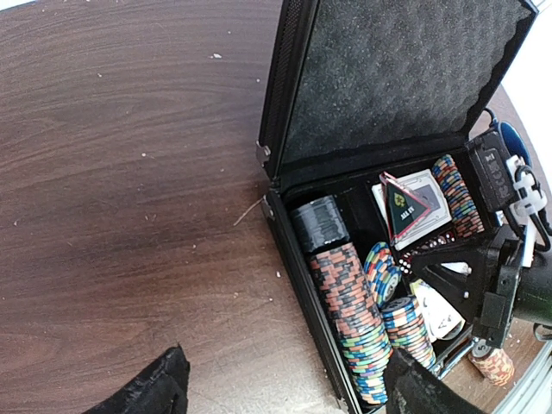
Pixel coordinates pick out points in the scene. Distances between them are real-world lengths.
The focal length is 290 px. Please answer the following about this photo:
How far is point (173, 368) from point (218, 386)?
0.454 feet

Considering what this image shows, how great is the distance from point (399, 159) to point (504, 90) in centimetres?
61.3

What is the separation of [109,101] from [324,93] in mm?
198

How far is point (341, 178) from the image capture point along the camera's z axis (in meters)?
0.24

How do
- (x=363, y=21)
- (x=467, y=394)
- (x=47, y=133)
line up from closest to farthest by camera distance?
(x=363, y=21)
(x=47, y=133)
(x=467, y=394)

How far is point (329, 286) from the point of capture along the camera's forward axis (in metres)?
0.21

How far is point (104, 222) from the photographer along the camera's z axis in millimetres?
199

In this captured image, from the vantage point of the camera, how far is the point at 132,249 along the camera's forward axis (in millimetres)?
202

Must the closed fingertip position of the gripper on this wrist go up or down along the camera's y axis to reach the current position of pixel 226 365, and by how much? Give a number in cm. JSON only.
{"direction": "down", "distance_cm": 6.2}

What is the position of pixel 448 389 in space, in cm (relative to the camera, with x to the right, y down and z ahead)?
(4.5, 4.7, 6.1)

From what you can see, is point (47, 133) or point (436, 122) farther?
point (436, 122)

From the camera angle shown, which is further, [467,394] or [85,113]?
[467,394]

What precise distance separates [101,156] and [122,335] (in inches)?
5.77

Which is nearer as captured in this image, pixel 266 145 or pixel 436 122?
pixel 266 145

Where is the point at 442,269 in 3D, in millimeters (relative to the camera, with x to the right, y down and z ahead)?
(130, 44, 210)

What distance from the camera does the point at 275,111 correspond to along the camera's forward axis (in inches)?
6.95

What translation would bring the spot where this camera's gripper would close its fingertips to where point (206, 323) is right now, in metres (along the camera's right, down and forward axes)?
(-0.059, 0.029, 0.112)

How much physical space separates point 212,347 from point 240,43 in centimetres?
31.5

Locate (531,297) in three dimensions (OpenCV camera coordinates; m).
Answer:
(0.170, 0.056, 0.143)

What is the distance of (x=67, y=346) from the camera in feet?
0.53

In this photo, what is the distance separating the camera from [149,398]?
0.06 metres

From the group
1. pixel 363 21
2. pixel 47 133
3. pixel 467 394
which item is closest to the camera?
pixel 363 21

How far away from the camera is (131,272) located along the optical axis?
19.6cm

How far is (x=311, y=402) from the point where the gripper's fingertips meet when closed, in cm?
15.9

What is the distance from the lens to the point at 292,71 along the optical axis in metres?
0.15

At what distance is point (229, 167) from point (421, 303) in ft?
0.70

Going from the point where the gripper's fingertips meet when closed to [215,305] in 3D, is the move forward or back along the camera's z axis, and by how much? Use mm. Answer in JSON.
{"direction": "forward", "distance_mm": 118}
